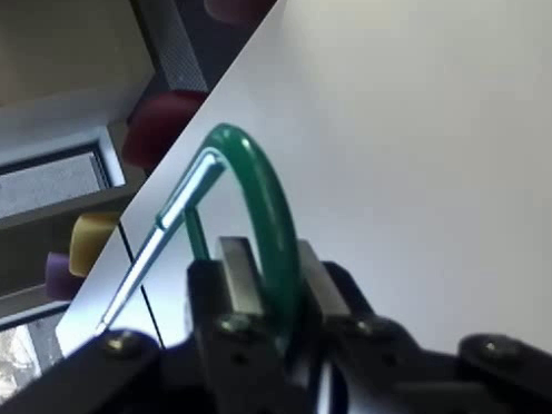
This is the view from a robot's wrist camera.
measured distance the spot at (77, 105) to the spot at (407, 208) (m): 2.78
measured distance the spot at (60, 284) to the spot at (0, 256) (m): 0.78
measured distance the spot at (252, 42) to the spot at (445, 234) (m): 0.40
the spot at (0, 256) z-depth (m): 3.37
